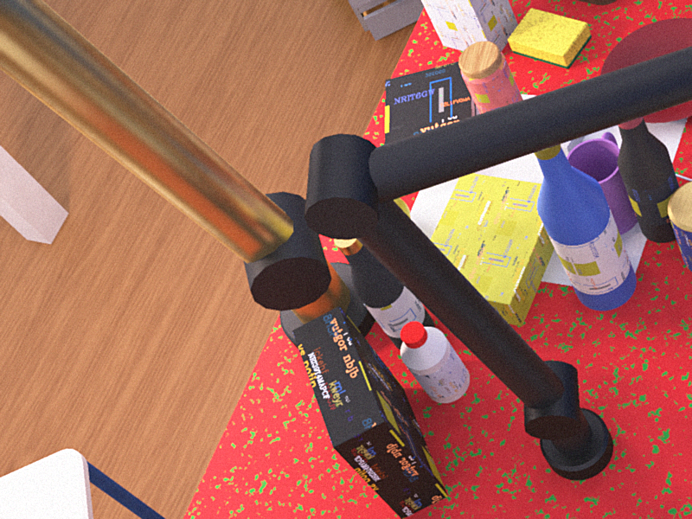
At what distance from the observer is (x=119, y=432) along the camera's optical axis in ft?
9.230

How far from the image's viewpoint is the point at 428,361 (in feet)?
4.704

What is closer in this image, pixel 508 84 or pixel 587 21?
pixel 508 84

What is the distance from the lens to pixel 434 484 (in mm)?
1408

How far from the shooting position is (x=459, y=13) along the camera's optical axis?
1736 mm

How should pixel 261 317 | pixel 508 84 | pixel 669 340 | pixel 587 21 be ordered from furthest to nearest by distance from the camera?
pixel 261 317 → pixel 587 21 → pixel 508 84 → pixel 669 340

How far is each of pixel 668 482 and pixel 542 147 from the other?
49.5 cm

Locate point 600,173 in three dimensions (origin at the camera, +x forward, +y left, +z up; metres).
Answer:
(1.545, -0.325, 0.110)

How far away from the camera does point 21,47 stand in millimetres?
1156

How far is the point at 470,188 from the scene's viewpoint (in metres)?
1.604

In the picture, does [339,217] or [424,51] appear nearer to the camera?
[339,217]

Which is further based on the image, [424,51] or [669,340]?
[424,51]

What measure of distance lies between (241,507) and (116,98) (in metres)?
0.578

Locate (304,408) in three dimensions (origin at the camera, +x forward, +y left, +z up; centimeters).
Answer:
(158.8, 5.5, -19.6)

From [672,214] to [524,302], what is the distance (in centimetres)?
22.2

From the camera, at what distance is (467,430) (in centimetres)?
147.6

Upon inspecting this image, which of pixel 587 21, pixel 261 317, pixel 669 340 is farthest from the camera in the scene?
pixel 261 317

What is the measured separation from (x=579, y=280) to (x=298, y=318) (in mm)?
382

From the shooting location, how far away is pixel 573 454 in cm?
136.3

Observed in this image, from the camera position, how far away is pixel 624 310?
1.481 m

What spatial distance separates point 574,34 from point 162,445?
1.471 m

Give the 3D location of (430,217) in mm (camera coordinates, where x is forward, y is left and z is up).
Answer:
(1676, -117, 58)

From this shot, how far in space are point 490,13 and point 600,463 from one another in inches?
27.52
